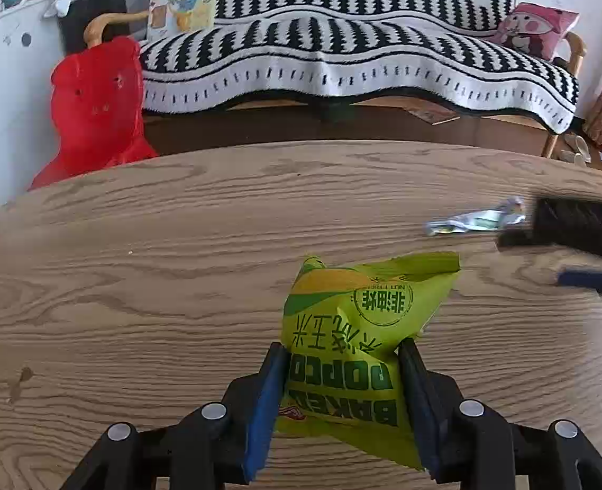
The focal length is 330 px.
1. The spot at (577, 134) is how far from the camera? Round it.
That's 146 cm.
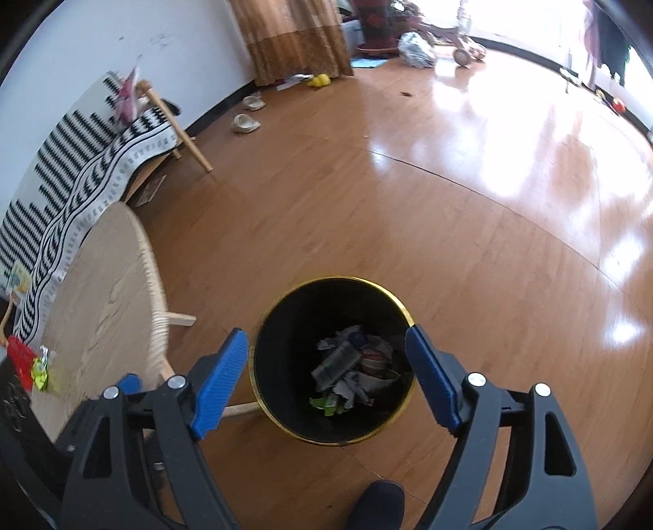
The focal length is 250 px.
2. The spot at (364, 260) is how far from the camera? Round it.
That's 66 cm.
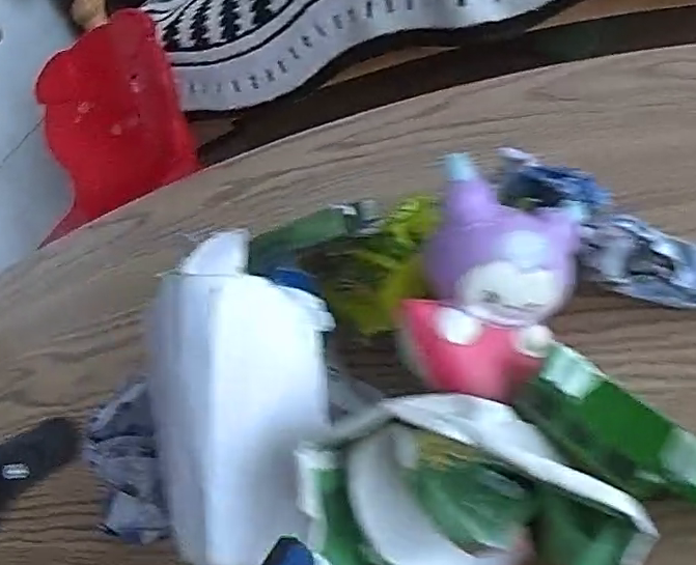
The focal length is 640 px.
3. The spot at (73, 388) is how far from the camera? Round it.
That's 39 cm.
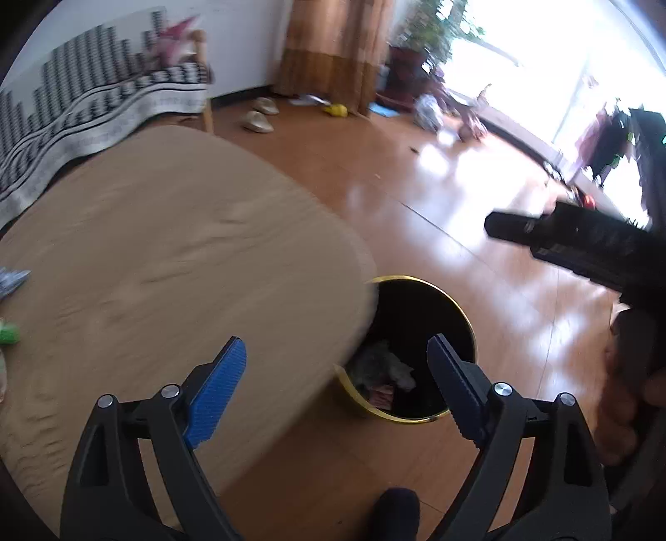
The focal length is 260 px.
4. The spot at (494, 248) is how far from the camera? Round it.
That's 92 cm.
